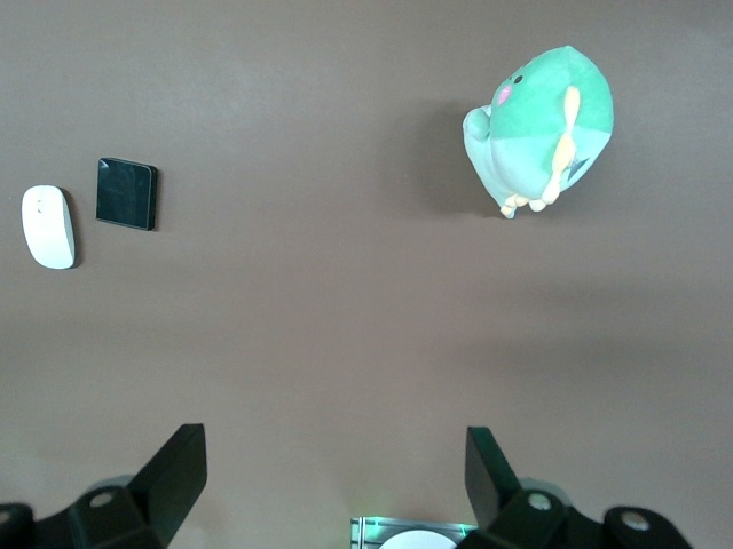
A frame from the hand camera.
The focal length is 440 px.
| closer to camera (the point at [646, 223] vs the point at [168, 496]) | point at [168, 496] |
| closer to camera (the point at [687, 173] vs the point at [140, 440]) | point at [687, 173] |
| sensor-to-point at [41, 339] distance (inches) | 25.4 |
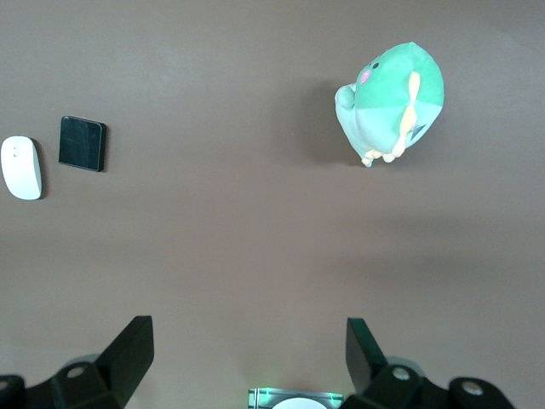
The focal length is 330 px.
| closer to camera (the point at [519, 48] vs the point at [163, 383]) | point at [519, 48] |
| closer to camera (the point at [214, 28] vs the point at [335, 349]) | point at [214, 28] |
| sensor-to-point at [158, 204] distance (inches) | 23.5 |
